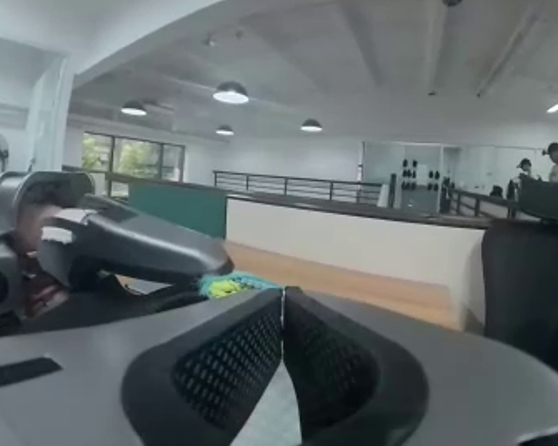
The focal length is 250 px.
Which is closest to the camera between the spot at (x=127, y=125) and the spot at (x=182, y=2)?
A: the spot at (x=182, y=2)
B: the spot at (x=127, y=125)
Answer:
A: the spot at (x=182, y=2)
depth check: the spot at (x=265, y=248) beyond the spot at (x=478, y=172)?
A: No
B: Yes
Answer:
A: No
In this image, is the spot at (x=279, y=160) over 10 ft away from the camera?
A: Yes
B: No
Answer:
A: Yes
